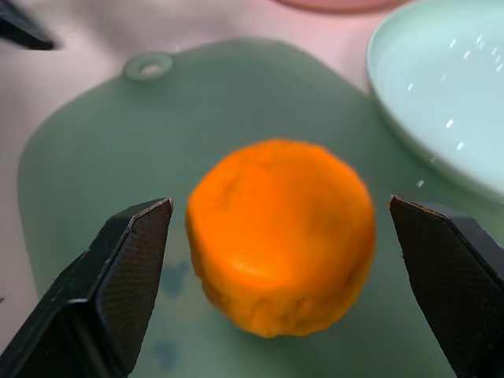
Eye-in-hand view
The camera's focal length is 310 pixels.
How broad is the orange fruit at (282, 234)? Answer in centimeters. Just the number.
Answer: 5.1
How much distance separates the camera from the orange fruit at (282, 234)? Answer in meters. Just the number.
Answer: 0.081
